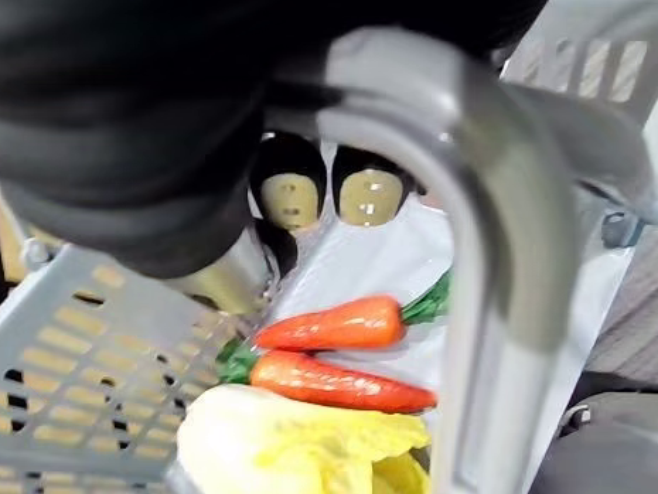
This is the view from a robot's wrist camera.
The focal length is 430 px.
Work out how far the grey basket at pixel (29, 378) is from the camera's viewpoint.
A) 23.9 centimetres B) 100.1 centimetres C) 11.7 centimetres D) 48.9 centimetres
A) 23.9 centimetres
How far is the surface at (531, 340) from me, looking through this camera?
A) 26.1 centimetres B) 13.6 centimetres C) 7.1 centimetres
C) 7.1 centimetres
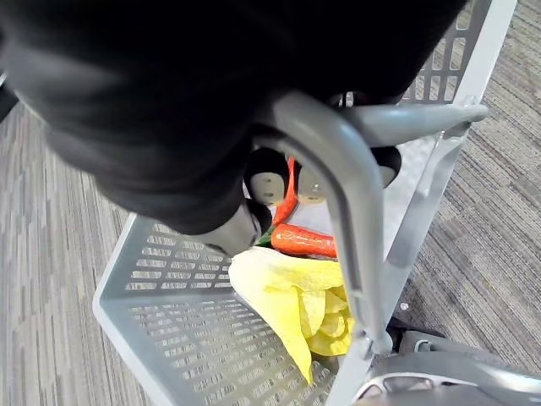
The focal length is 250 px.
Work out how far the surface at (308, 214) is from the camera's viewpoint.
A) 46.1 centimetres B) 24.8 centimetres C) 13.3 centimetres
A) 46.1 centimetres
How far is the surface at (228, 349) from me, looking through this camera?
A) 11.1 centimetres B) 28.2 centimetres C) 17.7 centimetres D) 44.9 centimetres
B) 28.2 centimetres
